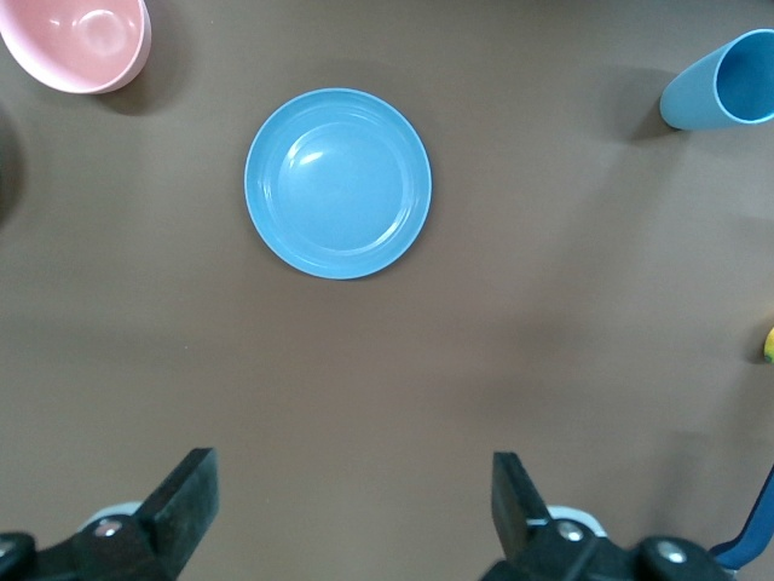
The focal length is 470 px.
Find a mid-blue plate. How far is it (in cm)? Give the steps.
Pixel: (336, 182)
Endpoints: (338, 88), (338, 279)
Apparent span = 279 - 88 = 191 px
Physical span ≈ 20.1 cm
Distance from the camera = focal length · physical span / apparent span = 470 · 20.1 / 191 = 49.5 cm
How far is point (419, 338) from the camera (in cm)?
55.2
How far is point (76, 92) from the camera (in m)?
0.45
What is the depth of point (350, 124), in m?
0.50
